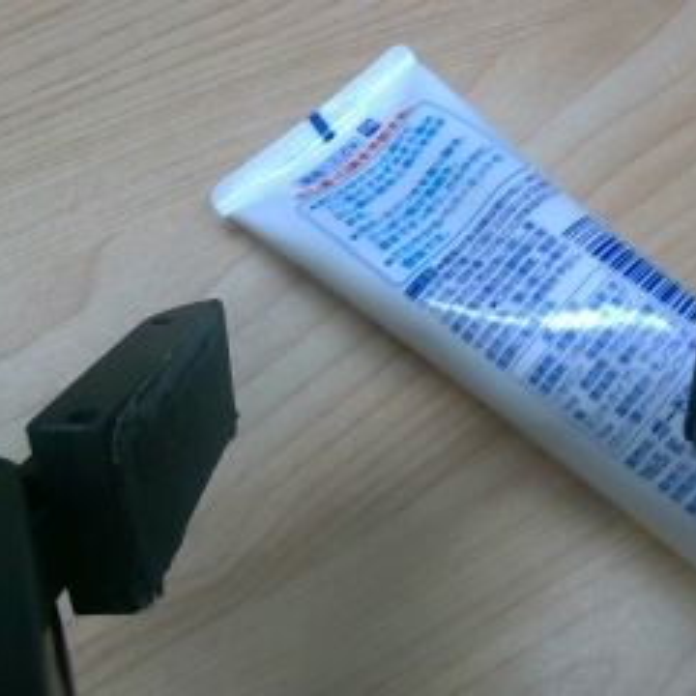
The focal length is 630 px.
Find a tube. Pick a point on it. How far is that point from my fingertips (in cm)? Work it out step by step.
Where the fingertips would meet: at (471, 359), depth ≈ 11.2 cm
Tube: at (526, 317), depth ≈ 11.9 cm
Forward = object depth - fingertip depth = 11.9 - 11.2 = 0.7 cm
Right of the fingertips ≈ 1.1 cm
Down from the fingertips ≈ -0.8 cm
Distance = √(forward² + right² + down²) = √(0.7² + 1.1² + (-0.8)²) = 1.5 cm
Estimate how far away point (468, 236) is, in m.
0.128
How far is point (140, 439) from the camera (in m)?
0.072
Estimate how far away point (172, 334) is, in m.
0.089
